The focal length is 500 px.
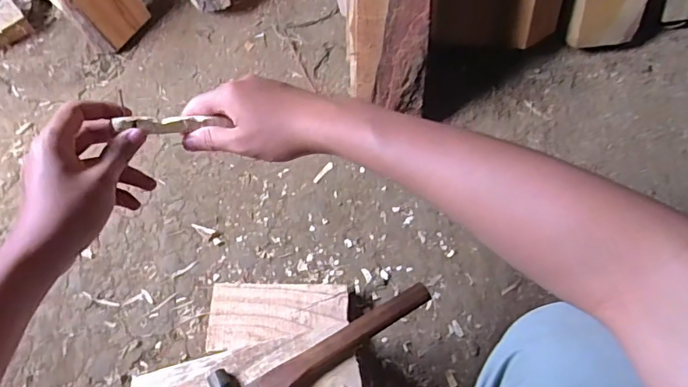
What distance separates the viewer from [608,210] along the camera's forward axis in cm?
27.7

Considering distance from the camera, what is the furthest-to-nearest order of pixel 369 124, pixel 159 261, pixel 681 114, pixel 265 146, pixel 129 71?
1. pixel 129 71
2. pixel 681 114
3. pixel 159 261
4. pixel 265 146
5. pixel 369 124

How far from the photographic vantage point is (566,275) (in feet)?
0.94

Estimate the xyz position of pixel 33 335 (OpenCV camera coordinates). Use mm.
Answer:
(-465, 213, 745)

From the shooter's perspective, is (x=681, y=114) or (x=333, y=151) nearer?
(x=333, y=151)

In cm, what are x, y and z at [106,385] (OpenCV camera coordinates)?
(-34.1, 27.7, 71.4)

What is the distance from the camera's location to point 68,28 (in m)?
1.02

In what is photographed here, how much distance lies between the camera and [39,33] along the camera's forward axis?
1008mm

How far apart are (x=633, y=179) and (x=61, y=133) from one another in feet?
2.72

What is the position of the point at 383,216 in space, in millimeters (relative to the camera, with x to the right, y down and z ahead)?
(64, 38, 812)

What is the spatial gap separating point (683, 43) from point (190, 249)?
992 mm

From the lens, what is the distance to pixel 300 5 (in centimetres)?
103.9

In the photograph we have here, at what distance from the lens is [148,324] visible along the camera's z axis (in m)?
0.74

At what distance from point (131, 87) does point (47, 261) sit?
68.8cm

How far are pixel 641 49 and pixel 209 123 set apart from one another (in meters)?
0.88

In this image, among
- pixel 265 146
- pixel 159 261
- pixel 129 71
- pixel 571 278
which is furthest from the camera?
pixel 129 71

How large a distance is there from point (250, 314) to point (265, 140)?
1.212ft

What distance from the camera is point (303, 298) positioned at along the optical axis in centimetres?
71.2

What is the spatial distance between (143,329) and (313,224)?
0.30 meters

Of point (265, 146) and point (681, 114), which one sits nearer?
point (265, 146)

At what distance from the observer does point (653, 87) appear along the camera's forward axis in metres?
0.90

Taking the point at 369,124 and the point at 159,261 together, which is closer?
the point at 369,124

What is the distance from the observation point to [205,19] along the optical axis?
1.03m
